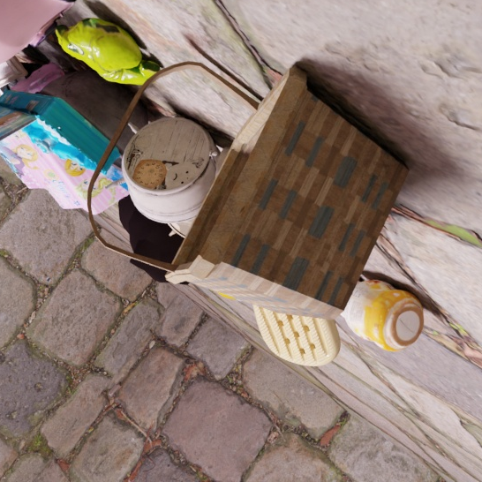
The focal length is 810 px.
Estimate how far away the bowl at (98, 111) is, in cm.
92.2
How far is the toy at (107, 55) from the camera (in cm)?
72.9
